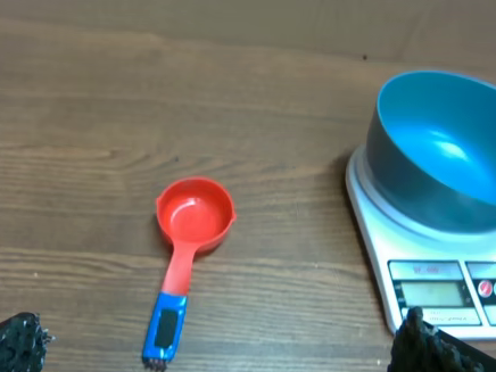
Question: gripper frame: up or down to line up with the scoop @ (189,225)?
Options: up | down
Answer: down

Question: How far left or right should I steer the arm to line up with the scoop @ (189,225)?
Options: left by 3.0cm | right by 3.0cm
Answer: left by 3.0cm

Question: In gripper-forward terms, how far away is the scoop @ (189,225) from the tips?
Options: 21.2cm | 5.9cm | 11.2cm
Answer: 21.2cm

